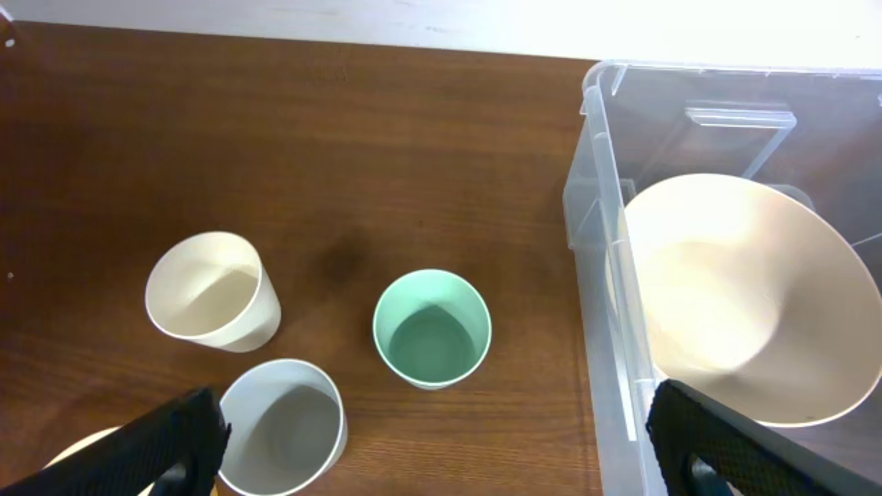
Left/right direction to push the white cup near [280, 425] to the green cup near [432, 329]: right.
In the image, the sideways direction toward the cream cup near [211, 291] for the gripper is left.
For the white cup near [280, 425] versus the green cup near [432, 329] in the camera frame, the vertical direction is down.
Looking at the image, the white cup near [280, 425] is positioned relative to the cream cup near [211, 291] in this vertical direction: down.
